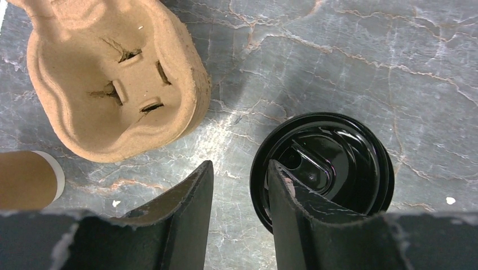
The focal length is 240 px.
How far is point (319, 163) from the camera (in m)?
0.18
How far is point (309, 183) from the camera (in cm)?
18.4
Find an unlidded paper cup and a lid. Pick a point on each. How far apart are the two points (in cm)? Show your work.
Unlidded paper cup: at (32, 175), depth ≈ 23.1 cm
Lid: at (331, 152), depth ≈ 17.5 cm
Gap across the image ≈ 26.6 cm
Depth gap = 23.1 − 17.5 = 5.6 cm
Straight-line distance = √(gap across the image² + depth gap²) = √(26.6² + 5.6²) = 27.2 cm
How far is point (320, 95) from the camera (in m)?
0.22
